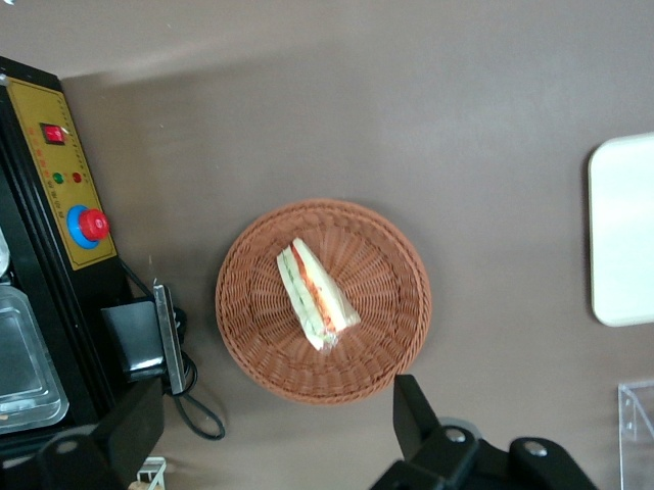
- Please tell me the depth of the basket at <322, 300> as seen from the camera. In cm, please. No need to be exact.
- Somewhere near 49 centimeters.
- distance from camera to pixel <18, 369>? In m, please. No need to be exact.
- It's roughly 0.49 meters from the lens.
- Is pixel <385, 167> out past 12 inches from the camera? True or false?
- true
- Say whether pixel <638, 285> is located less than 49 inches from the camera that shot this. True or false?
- true
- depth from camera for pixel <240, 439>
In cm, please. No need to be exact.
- Roughly 64 centimeters from the viewpoint.
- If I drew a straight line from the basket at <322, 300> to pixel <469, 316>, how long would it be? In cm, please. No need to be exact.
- 25 centimeters or so.
